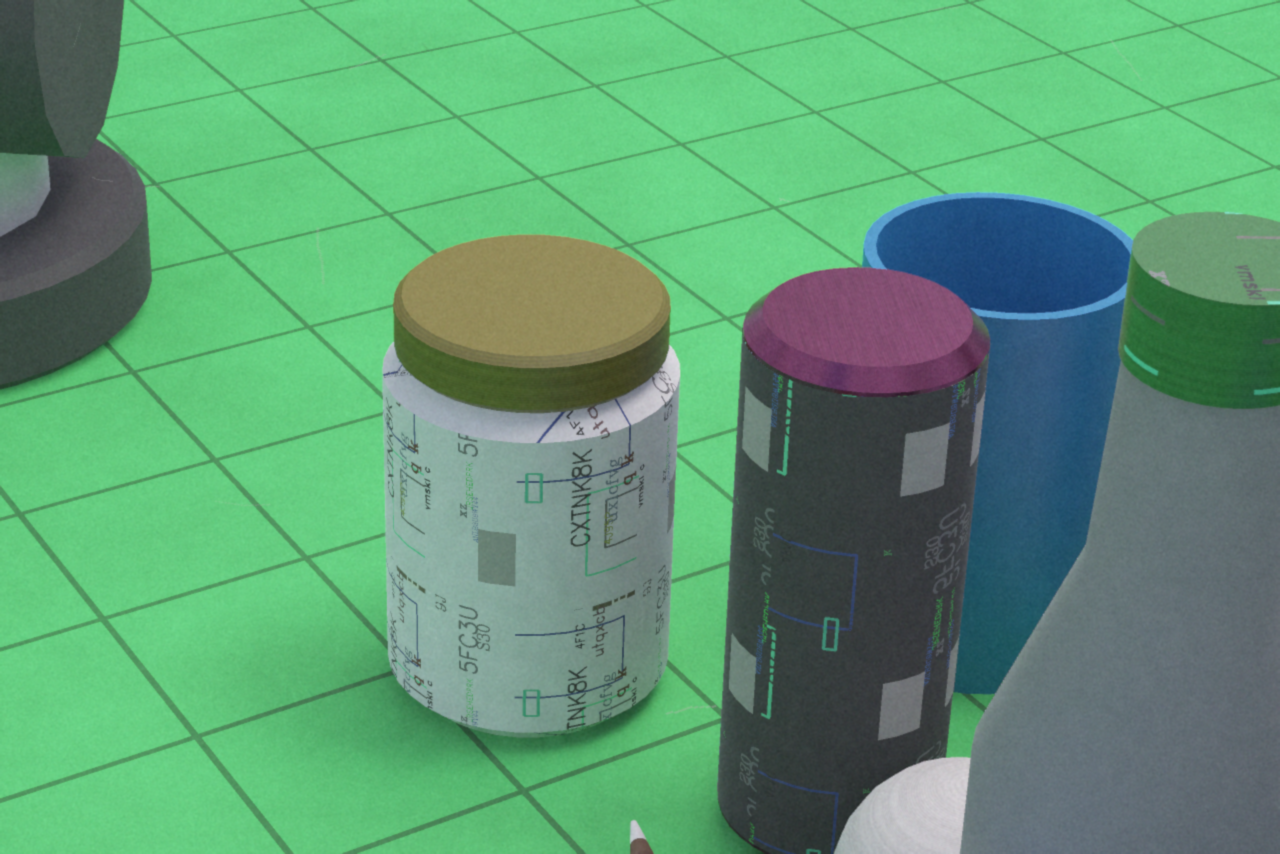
Tell me the distance from the viewpoint to the surface at (x=1038, y=784).
Answer: About 433 millimetres.
Tell me the distance from the viewpoint to the surface at (x=671, y=357).
Answer: About 664 millimetres.
Tell me the distance from the viewpoint to the can at (x=845, y=546).
Answer: About 590 millimetres.
